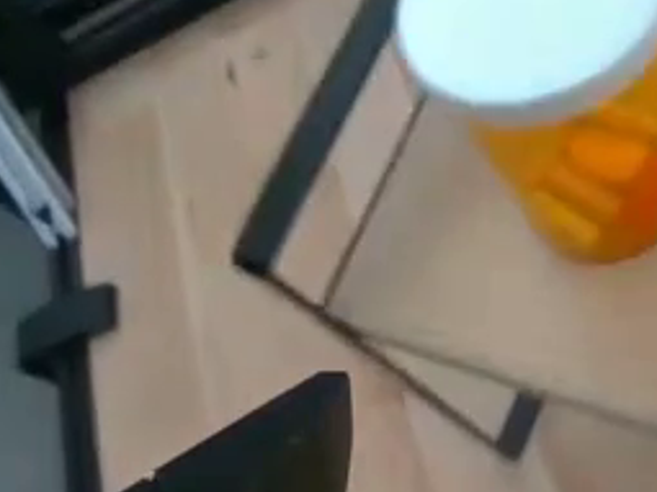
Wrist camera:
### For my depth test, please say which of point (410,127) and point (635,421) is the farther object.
point (410,127)

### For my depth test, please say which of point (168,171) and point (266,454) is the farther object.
point (168,171)

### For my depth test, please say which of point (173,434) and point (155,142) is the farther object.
point (155,142)

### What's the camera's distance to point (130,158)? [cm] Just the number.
49.6

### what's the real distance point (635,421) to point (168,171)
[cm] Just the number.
35.9

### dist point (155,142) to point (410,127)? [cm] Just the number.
30.3

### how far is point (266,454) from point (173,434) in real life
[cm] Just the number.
32.9

